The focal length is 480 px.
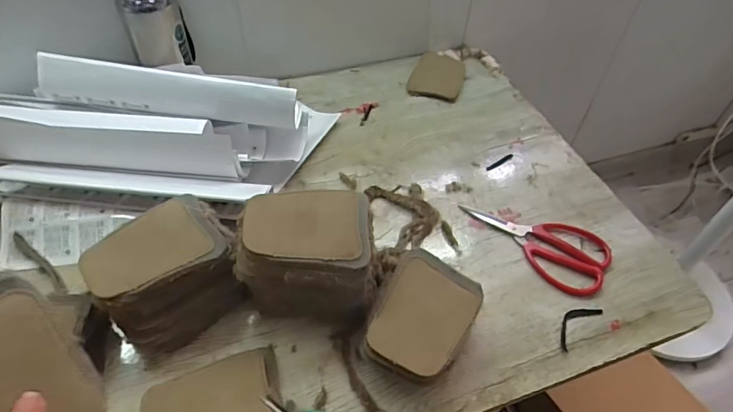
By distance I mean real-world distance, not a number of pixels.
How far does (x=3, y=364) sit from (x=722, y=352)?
4.396ft

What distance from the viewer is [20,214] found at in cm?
57.7

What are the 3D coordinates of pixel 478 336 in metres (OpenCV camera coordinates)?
(0.123, 0.144, 0.526)

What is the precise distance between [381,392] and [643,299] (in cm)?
33.5

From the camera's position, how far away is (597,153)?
1.44 metres

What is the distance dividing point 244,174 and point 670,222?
4.123 ft

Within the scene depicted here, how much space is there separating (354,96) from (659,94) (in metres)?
1.02

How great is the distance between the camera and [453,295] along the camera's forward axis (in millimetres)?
489

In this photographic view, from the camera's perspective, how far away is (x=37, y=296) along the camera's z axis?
0.35m

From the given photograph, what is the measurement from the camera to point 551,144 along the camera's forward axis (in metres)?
0.75

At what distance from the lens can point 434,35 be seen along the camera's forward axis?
0.86 meters

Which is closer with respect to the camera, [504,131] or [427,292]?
[427,292]

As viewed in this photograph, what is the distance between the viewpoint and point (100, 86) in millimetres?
629

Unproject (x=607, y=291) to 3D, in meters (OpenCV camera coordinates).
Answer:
(0.289, 0.103, 0.571)

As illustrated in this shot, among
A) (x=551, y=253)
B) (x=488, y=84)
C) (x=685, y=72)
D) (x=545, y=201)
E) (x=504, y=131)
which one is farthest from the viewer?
(x=685, y=72)

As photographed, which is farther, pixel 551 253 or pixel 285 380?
pixel 551 253

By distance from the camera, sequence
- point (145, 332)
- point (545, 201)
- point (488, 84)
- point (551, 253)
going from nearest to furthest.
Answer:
point (145, 332)
point (551, 253)
point (545, 201)
point (488, 84)

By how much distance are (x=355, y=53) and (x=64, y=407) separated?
701mm

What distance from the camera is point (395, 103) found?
80.7cm

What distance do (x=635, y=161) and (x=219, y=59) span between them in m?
1.31

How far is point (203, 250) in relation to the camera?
48.0cm

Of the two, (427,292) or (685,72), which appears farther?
(685,72)

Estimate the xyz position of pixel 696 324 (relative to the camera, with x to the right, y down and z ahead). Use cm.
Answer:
(37.7, 13.6, 54.4)
